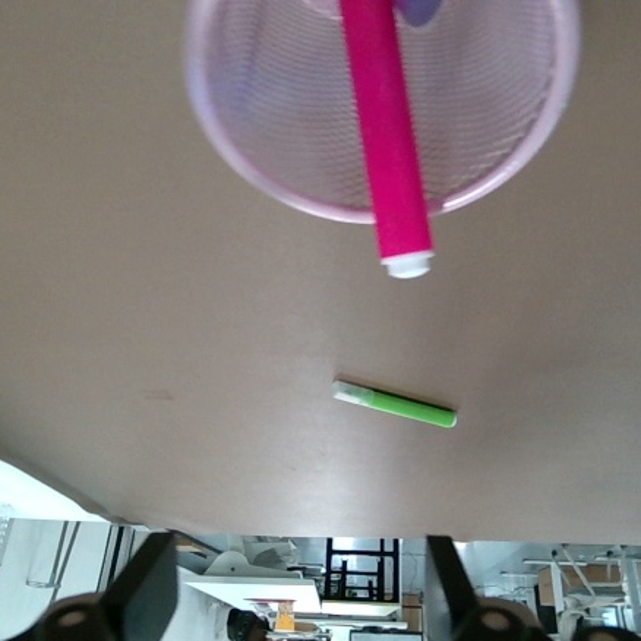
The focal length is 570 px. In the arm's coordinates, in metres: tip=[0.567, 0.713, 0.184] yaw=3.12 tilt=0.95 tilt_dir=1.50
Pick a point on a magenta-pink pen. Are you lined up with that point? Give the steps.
Magenta-pink pen: pixel (390, 147)
Going straight down, the gripper lands at: (340, 124)
Gap right in the image ~ 0.019 m
Gap up in the image ~ 0.068 m, after correcting for the viewing angle (in raw pixels, the point is below the landing spot)
Image right, in the arm's axes = (cos(yaw), sin(yaw)) = (cos(3.12), sin(3.12)) = (-1.000, 0.022)
Image up, in the arm's axes = (-sin(yaw), cos(yaw)) = (-0.022, -1.000)
Move = gap right * image right + gap up * image up = 0.019 * (-1.000, 0.022) + 0.068 * (-0.022, -1.000) = (-0.020, -0.068) m
New position = tip + move = (0.567, 0.713) + (-0.020, -0.068) = (0.547, 0.645) m
Length of the move = sqrt((-0.020)**2 + (-0.068)**2) = 0.071 m
Lined up (within 0.02 m)? 0.071 >= 0.02, so no
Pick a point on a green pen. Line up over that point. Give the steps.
Green pen: pixel (390, 403)
Going straight down, the gripper lands at: (340, 124)
Gap right in the image ~ 0.042 m
Gap up in the image ~ -0.297 m
Image right, in the arm's axes = (cos(yaw), sin(yaw)) = (cos(3.12), sin(3.12)) = (-1.000, 0.022)
Image up, in the arm's axes = (-sin(yaw), cos(yaw)) = (-0.022, -1.000)
Move = gap right * image right + gap up * image up = 0.042 * (-1.000, 0.022) + (-0.297) * (-0.022, -1.000) = (-0.035, 0.298) m
New position = tip + move = (0.567, 0.713) + (-0.035, 0.298) = (0.532, 1.011) m
Length of the move = sqrt((-0.035)**2 + 0.298**2) = 0.300 m
Already lined up (within 0.02 m)? 0.300 >= 0.02, so no
